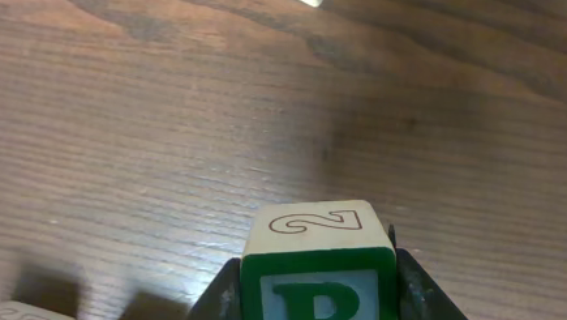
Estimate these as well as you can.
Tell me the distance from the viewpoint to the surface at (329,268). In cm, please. Approx. 8.1 cm
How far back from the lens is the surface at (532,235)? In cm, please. Approx. 16.4 cm
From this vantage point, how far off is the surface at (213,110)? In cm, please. Approx. 18.0 cm
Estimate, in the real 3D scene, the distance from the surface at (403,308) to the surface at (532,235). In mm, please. Approx. 116 mm
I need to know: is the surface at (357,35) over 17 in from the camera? No
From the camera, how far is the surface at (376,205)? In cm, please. Approx. 17.1 cm
